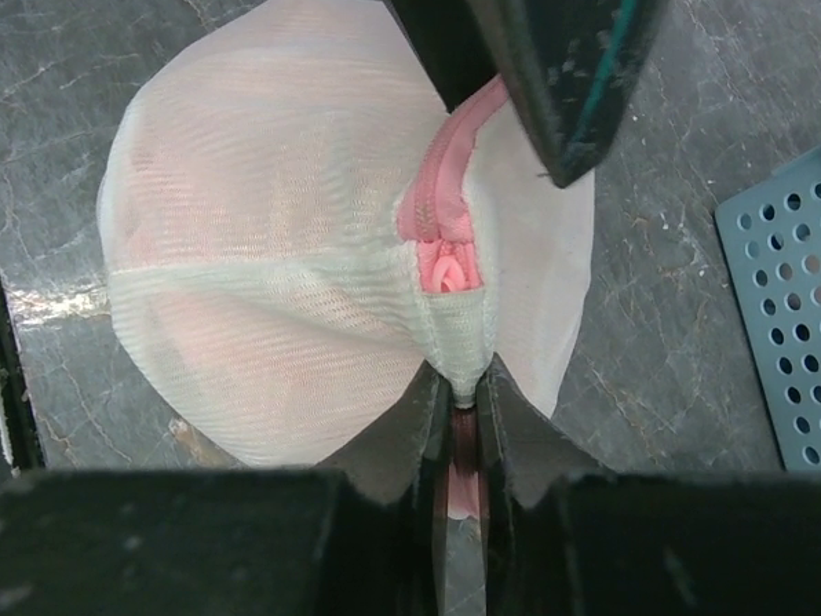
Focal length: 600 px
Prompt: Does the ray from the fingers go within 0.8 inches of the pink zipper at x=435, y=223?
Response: nope

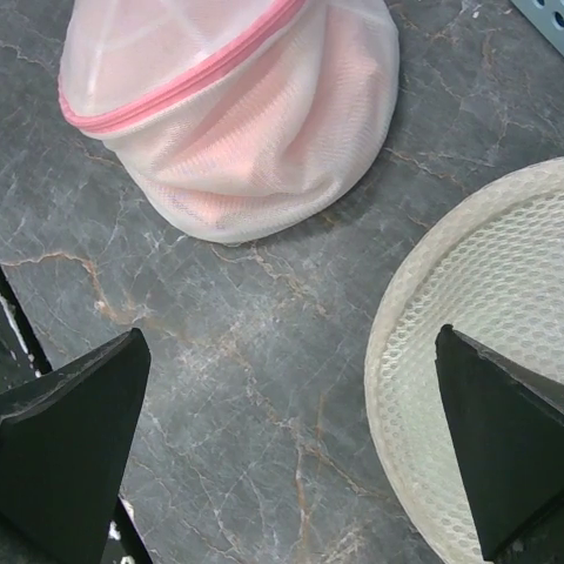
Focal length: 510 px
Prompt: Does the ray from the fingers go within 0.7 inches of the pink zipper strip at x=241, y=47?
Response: nope

